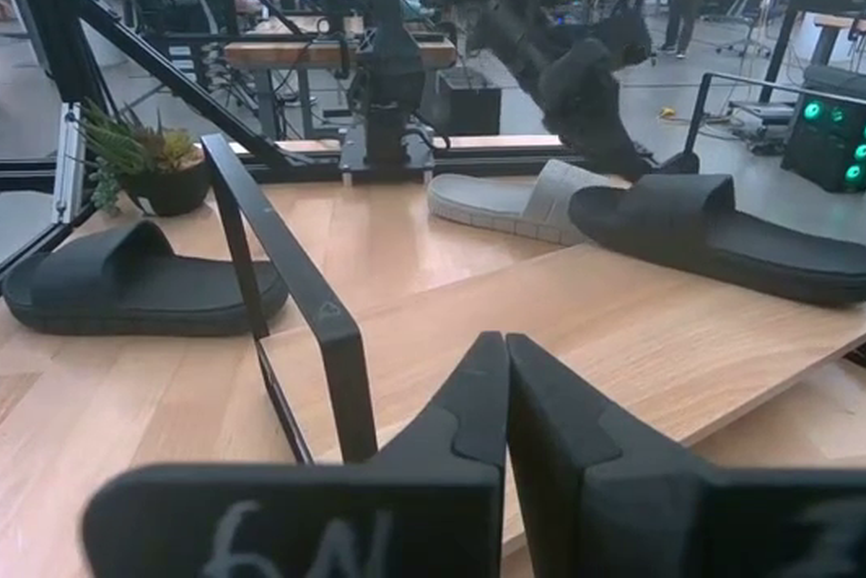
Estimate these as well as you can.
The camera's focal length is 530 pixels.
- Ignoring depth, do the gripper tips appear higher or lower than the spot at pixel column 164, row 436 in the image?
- Higher.
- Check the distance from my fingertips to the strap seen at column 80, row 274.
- 42 centimetres.
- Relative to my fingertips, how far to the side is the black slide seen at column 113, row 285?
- 27 centimetres left.
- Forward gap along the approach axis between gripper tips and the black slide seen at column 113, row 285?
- 28 centimetres.
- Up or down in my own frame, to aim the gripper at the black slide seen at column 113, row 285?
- Down.
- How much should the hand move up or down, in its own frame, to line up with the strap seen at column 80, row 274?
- 8 centimetres down.
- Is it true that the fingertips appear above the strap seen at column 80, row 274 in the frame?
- No.
